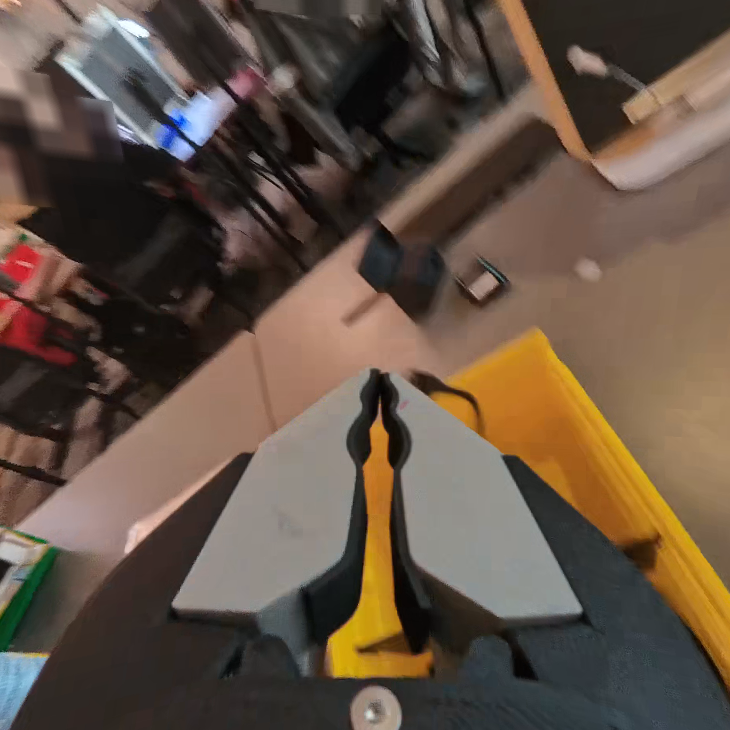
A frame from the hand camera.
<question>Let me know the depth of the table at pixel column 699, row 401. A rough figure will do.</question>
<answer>Looks like 31 centimeters.</answer>
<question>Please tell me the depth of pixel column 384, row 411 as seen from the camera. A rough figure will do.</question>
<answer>About 12 centimeters.</answer>
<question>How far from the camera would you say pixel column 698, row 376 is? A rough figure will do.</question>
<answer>I'd estimate 32 centimeters.</answer>
